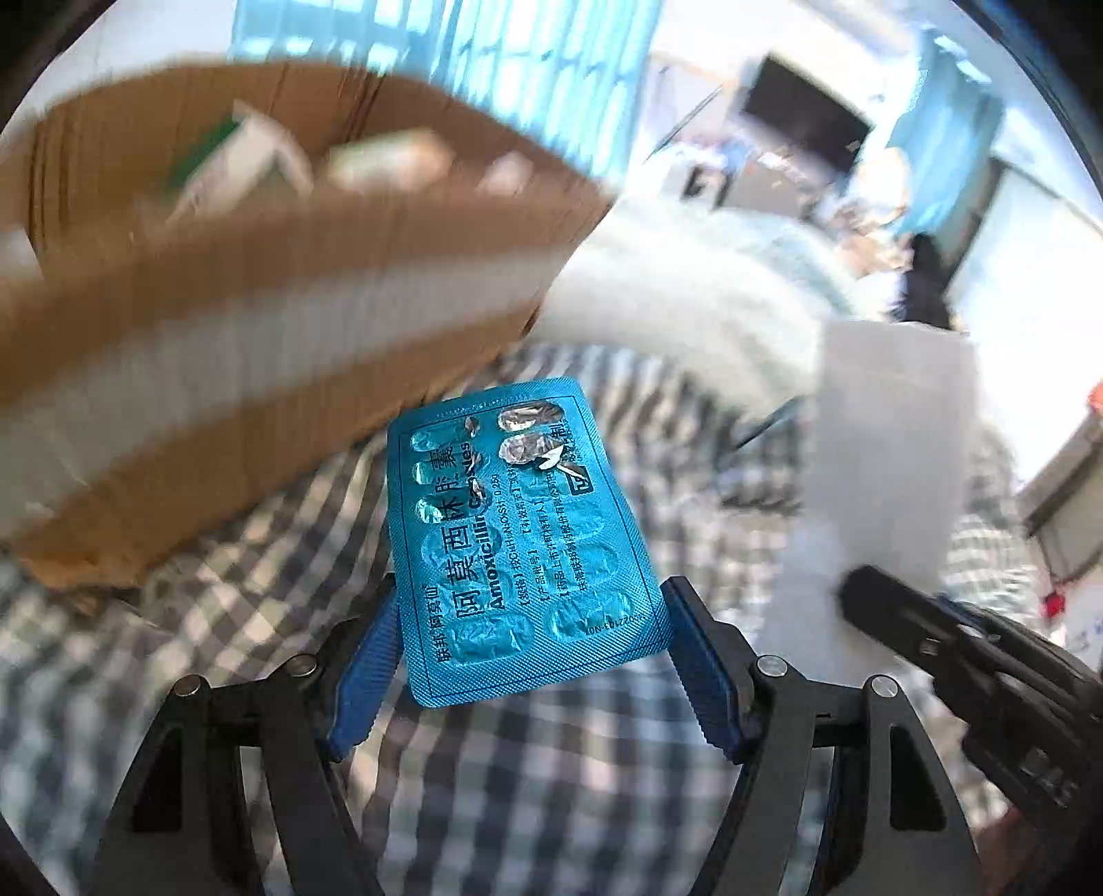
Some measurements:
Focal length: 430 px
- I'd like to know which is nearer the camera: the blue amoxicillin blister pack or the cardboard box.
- That's the cardboard box.
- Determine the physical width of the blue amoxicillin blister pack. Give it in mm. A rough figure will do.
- It measures about 69 mm.
